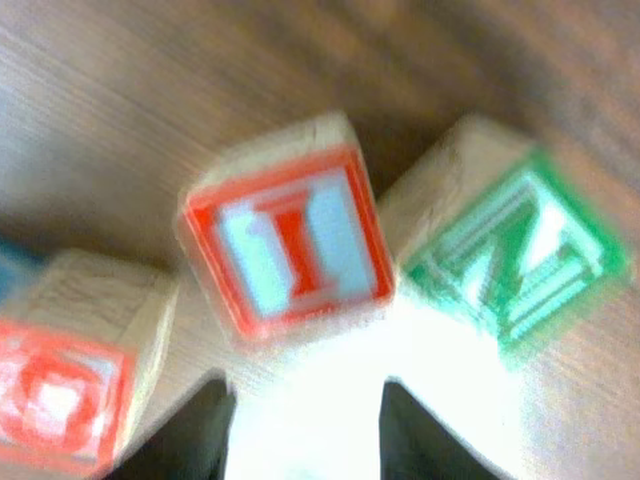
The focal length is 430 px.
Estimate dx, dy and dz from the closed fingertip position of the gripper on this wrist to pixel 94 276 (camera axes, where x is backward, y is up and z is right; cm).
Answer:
(-0.2, 2.6, -4.8)

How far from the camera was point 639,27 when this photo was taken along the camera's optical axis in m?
0.09

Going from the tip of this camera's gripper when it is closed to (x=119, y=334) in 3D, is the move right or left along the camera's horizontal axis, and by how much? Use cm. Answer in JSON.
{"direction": "left", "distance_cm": 3.6}

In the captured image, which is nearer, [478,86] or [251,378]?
[478,86]

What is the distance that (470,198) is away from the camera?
0.07m

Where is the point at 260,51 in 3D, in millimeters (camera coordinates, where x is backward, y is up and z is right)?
(-86, 38, -12)

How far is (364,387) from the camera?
11.9 cm

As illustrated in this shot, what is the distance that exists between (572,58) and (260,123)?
2.55 inches

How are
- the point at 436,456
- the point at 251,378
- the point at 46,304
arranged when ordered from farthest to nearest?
the point at 251,378, the point at 46,304, the point at 436,456

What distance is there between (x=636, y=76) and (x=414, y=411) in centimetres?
8.1

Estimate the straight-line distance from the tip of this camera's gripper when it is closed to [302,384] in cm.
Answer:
2.4

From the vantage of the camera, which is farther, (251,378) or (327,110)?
(251,378)

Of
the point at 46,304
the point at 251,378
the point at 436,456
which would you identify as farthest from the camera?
the point at 251,378

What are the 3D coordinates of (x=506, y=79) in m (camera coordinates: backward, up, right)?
(-0.090, 0.033, 0.038)

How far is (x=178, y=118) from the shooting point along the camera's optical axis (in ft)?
0.30

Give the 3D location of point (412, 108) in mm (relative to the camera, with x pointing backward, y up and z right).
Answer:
(-92, 28, 19)

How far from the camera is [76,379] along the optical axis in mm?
79

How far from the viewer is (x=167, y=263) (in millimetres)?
103

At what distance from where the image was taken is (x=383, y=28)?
0.281ft

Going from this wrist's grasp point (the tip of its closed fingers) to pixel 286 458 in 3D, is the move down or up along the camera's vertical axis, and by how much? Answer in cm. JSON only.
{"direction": "down", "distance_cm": 3.0}

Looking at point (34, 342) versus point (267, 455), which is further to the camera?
point (267, 455)

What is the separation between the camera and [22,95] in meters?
0.09

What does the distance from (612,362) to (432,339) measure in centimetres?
4.9

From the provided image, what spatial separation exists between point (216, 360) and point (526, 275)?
7.9cm

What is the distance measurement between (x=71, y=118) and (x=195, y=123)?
1.05 inches

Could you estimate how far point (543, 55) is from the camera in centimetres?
8.8

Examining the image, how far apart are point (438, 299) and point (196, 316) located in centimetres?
6.3
